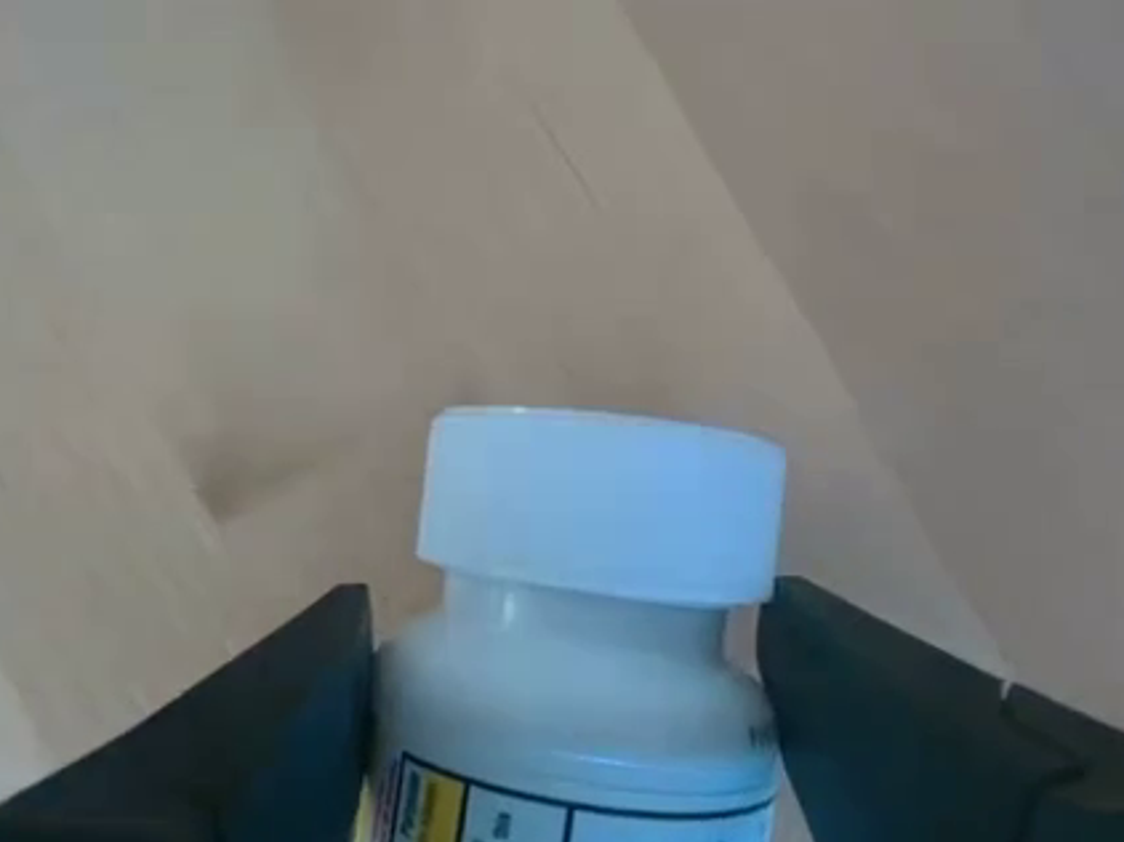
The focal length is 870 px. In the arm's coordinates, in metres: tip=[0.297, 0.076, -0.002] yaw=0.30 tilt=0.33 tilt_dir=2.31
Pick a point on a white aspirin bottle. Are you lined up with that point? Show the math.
White aspirin bottle: pixel (581, 670)
Going straight down, the gripper lands at: (568, 627)
Offset right in the picture ~ 0.003 m
Offset up in the picture ~ 0.001 m
Picture right, in the arm's axes = (cos(yaw), sin(yaw)) = (cos(0.30), sin(0.30)) = (0.955, 0.296)
Picture up, in the arm's axes = (-sin(yaw), cos(yaw)) = (-0.296, 0.955)
Move = offset right * picture right + offset up * picture up = 0.003 * (0.955, 0.296) + 0.001 * (-0.296, 0.955) = (0.003, 0.002) m
Goal = tip + move = (0.297, 0.076) + (0.003, 0.002) = (0.300, 0.078) m
Length of the move = sqrt(0.003**2 + 0.002**2) = 0.004 m
Lined up (within 0.02 m)? 0.004 < 0.02, so yes
